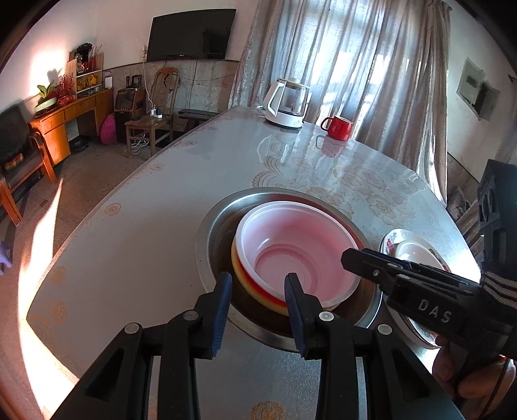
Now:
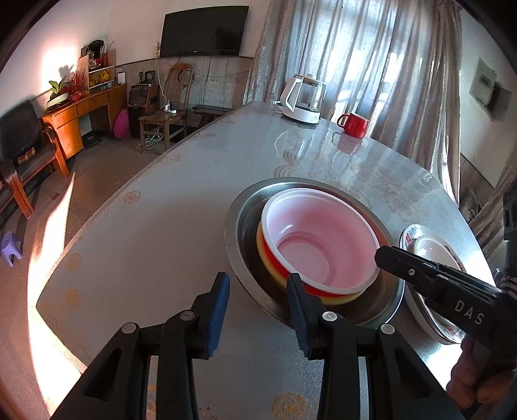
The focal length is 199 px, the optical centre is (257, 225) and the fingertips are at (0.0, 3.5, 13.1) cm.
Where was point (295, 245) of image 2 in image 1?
[275, 257]
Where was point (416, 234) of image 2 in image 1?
[399, 239]
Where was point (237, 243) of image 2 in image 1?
[207, 259]
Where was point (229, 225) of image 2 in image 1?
[200, 239]
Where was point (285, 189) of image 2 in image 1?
[261, 203]
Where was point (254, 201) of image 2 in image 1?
[227, 214]
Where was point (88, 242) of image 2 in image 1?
[72, 254]
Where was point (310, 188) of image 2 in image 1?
[287, 200]
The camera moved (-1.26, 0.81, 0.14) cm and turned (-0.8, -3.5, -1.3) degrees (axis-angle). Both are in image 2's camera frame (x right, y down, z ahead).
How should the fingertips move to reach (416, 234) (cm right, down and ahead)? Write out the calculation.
Same point in image 1: (399, 239)
Lens distortion: too large to triangulate
Depth ≈ 22.7 cm
Right of the camera ≈ 24.1 cm
Down from the camera ≈ 1.4 cm
Offset = (right, down, depth) - fingertips = (24.1, 1.4, 22.7) - (0.0, 3.5, 13.1) = (24.1, -2.1, 9.6) cm
Between the fingers? no
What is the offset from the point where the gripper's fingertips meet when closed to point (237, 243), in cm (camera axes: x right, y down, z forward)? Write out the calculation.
Same point in image 1: (207, 259)
Lens distortion: small
With the camera's turn undone = (207, 259) rotated by (0.8, 3.5, 1.3) degrees = (219, 255)
Shift in x = 219 - 237 = -18 px
Pixels from centre = 219 - 257 = -38 px
Depth = (focal length × move right - pixels from centre × move ahead) / shift = (199 × (-1.26) - (-38) × 0.14) / (-18) = (-250.74 - (-5.32)) / (-18) = -245.42 / (-18) = 13.6 cm
Right of the camera = (x - centre x) × depth / focal length = (237 - 257) × 13.6 / 199 = -1.4 cm
Down from the camera = (y - centre y) × depth / focal length = (243 - 225) × 13.6 / 199 = 1.2 cm
Offset = (right, down, depth) - fingertips = (-1.4, 1.2, 13.6) - (0.0, 3.5, 13.1) = (-1.4, -2.3, 0.5) cm
Between the fingers? no
